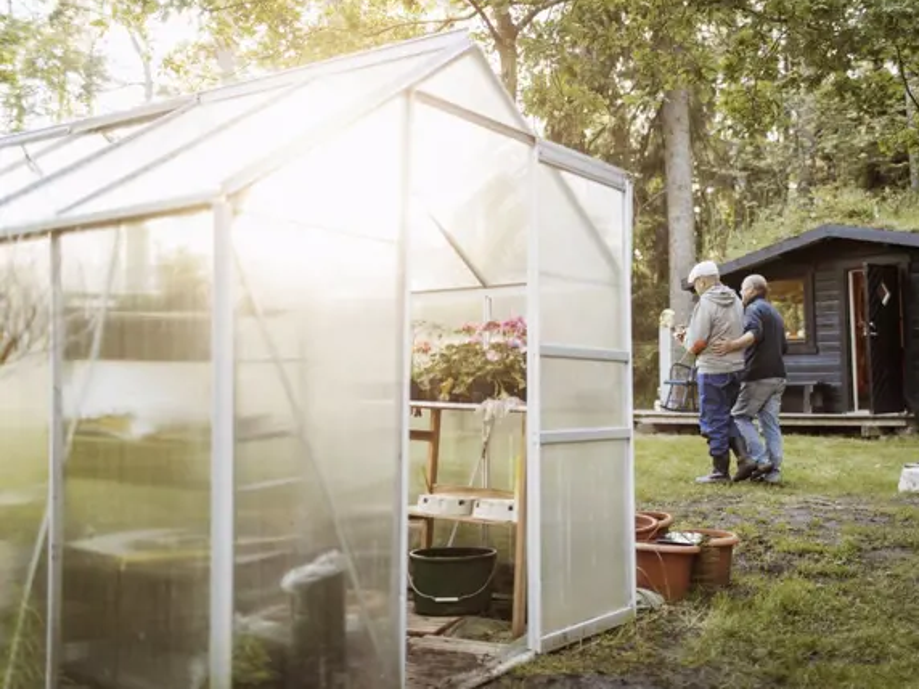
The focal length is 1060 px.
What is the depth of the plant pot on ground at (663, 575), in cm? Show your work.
Edge pixels: (635, 551), (700, 551)
True size ~ 32.2 cm
Apparent size = 700 - 635 = 65 px
Depth = focal length * true size / apparent size = 1060 * 32.2 / 65 = 525.1 cm
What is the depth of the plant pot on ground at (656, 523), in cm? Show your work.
Edge pixels: (635, 522), (673, 522)
True size ~ 19.6 cm
Apparent size = 673 - 635 = 38 px
Depth = focal length * true size / apparent size = 1060 * 19.6 / 38 = 546.7 cm
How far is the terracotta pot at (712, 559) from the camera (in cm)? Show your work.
Edge pixels: (714, 528), (714, 589)
True size ~ 30.9 cm
Apparent size = 589 - 528 = 61 px
Depth = focal length * true size / apparent size = 1060 * 30.9 / 61 = 537.0 cm
